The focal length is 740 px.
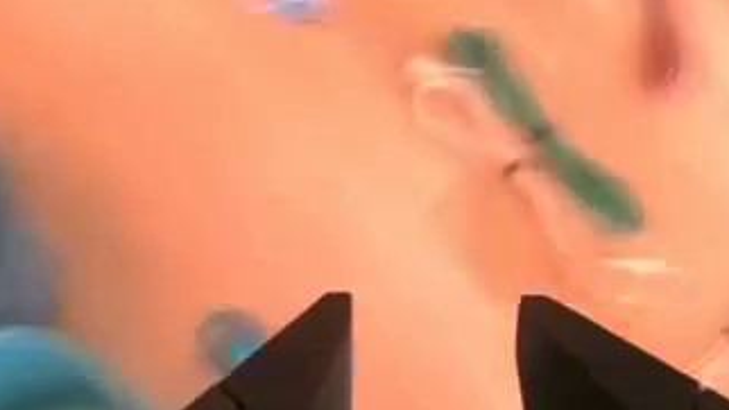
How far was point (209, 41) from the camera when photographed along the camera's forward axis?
1.409 feet

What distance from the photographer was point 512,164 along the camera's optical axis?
425 mm

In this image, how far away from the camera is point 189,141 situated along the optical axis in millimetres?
411

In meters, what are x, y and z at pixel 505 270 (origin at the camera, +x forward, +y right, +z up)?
(0.407, 0.078, -0.036)

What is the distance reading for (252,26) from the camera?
0.435 metres

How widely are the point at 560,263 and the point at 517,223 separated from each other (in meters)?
0.033

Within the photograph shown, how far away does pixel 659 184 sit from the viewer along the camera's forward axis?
430 millimetres

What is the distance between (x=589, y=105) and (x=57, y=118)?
0.307 meters

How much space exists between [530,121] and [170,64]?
21.2 centimetres

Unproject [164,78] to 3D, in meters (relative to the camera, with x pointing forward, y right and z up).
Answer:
(0.420, -0.114, 0.072)

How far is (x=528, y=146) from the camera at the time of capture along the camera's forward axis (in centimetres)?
42.9

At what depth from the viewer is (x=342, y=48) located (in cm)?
43.6

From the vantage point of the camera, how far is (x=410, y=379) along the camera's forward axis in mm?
385

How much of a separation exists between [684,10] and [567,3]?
0.078m

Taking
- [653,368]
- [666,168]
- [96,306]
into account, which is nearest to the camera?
[653,368]

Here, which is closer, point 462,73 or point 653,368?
point 653,368

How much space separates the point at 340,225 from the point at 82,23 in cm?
19.0

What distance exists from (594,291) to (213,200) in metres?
0.216

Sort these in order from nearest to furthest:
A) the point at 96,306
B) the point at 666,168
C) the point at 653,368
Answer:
1. the point at 653,368
2. the point at 96,306
3. the point at 666,168

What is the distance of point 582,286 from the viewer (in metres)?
0.408

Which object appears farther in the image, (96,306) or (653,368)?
(96,306)

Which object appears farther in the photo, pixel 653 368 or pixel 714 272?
pixel 714 272

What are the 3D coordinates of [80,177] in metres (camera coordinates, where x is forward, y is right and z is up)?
(0.399, -0.153, 0.015)
